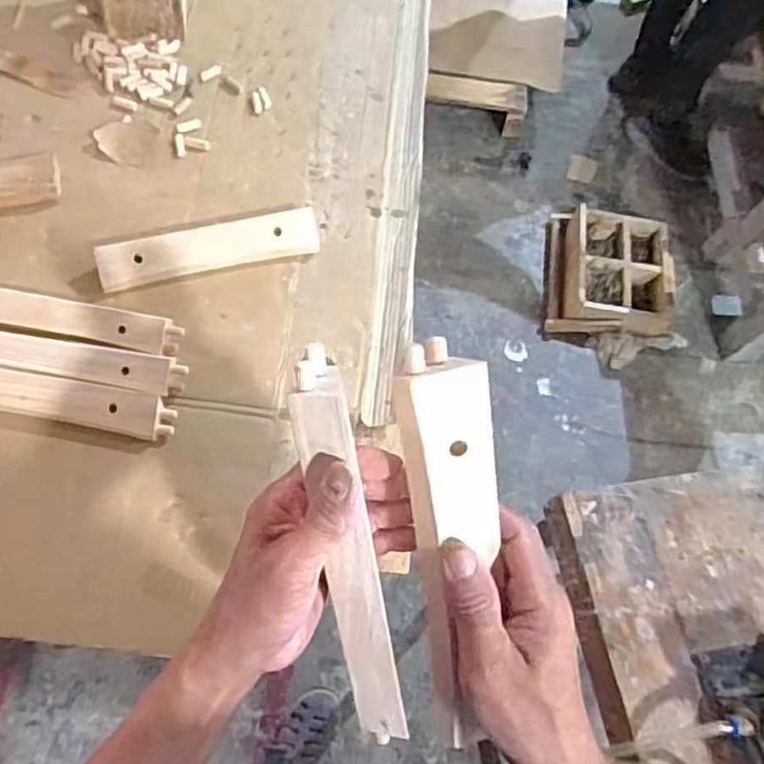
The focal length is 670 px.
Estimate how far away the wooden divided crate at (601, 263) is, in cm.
171.0
